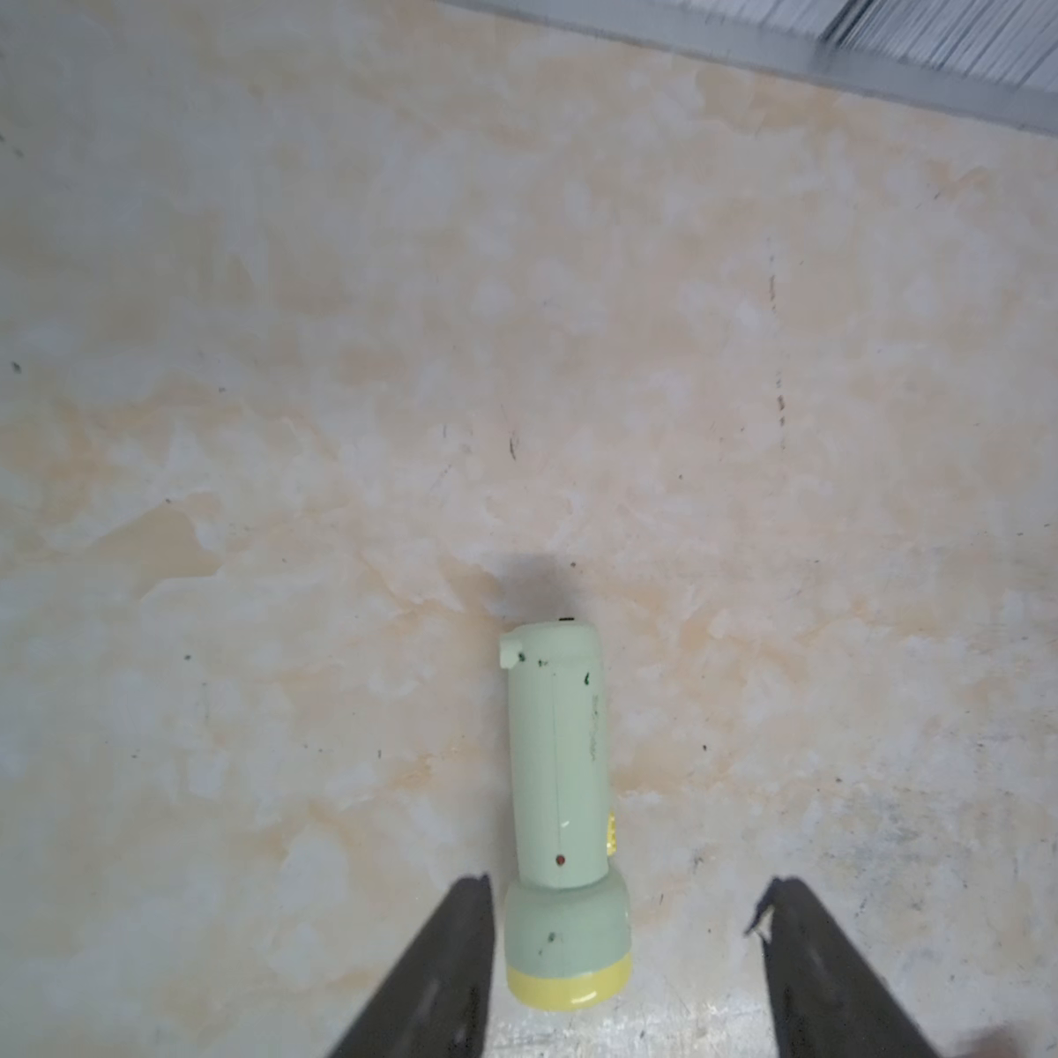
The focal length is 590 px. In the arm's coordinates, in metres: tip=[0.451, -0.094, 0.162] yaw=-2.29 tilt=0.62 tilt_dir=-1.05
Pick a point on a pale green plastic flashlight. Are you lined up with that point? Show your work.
Pale green plastic flashlight: pixel (566, 905)
Going straight down, the gripper lands at: (539, 754)
Gap right in the picture ≈ 0.009 m
Gap up in the picture ≈ -0.045 m
Picture right, in the arm's axes = (cos(yaw), sin(yaw)) = (cos(-2.29), sin(-2.29)) = (-0.659, -0.752)
Picture up, in the arm's axes = (-sin(yaw), cos(yaw)) = (0.752, -0.659)
Move = gap right × picture right + gap up × picture up = 0.009 × (-0.659, -0.752) + (-0.045) × (0.752, -0.659) = (-0.040, 0.023) m
Goal = tip + move = (0.451, -0.094) + (-0.040, 0.023) = (0.411, -0.071) m
Length of the move = √((-0.040)² + 0.023²) = 0.046 m
Lined up (within 0.02 m)? 0.046 ≥ 0.02, so no
